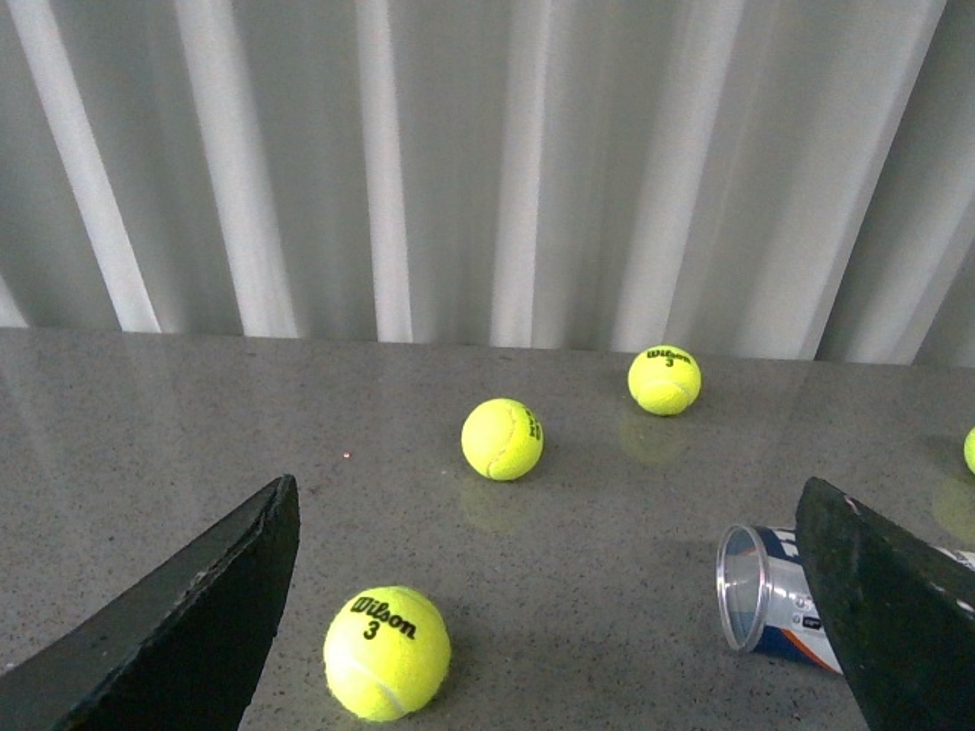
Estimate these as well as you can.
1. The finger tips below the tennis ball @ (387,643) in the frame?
No.
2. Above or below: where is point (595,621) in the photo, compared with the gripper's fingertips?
In the photo, point (595,621) is below the gripper's fingertips.
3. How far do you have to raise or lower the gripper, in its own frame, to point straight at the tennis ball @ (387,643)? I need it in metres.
Shift 0.205 metres down.
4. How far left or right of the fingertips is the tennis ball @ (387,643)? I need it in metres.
Probably 0.059 metres left.
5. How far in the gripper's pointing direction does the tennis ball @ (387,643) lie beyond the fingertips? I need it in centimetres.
Still 12.2 centimetres.
